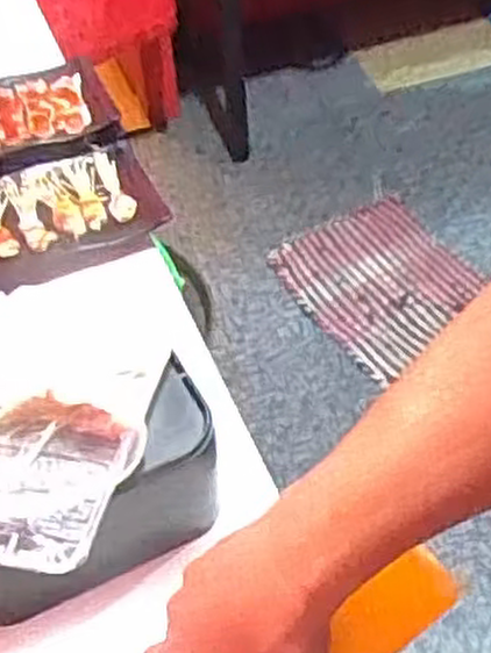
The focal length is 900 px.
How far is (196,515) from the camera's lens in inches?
27.23

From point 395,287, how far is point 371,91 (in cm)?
69.9

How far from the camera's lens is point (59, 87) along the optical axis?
43.36 inches

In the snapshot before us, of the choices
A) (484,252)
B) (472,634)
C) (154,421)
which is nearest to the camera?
(154,421)

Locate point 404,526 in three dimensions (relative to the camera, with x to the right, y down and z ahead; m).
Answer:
(0.071, 0.089, 0.394)

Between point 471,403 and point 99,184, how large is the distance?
0.681 meters

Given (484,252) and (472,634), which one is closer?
(472,634)

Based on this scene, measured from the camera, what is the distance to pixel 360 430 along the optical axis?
416mm

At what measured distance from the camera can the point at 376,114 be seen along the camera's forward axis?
2385mm

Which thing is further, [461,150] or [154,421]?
[461,150]

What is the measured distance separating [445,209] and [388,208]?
0.147 metres

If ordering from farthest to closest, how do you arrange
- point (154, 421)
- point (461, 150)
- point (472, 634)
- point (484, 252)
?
1. point (461, 150)
2. point (484, 252)
3. point (472, 634)
4. point (154, 421)

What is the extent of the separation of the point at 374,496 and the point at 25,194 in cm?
71.1

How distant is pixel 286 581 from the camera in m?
0.410

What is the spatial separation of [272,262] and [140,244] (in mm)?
1120

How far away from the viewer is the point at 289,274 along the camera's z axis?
6.614 feet

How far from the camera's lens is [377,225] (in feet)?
6.810

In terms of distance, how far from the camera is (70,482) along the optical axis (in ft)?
2.006

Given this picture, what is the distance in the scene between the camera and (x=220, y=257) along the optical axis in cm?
209.1

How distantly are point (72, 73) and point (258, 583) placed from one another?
849 mm

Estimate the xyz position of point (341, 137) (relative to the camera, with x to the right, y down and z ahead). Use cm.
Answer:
(24.7, -48.1, 233.5)

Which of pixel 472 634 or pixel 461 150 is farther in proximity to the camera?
pixel 461 150

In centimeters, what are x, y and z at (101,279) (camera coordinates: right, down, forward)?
(-14.6, -4.7, 92.2)
